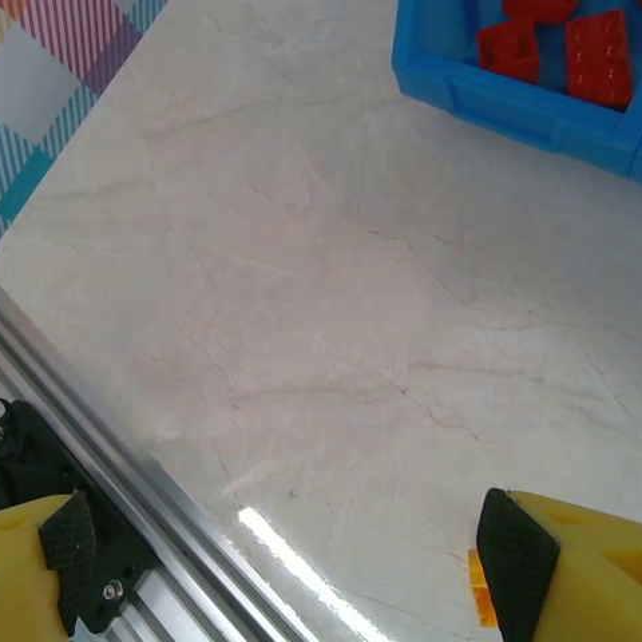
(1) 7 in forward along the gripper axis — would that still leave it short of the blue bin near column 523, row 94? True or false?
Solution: true
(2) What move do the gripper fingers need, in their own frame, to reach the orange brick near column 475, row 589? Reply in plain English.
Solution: Along the gripper's own axes, the orange brick near column 475, row 589 is offset from the fingertips by 3.8 in to the right, 6.4 in down and 4.2 in forward.
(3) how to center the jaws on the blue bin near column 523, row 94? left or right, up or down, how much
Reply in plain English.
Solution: The end effector points straight at the blue bin near column 523, row 94 after shifting 5.3 in to the right and 2.3 in up.
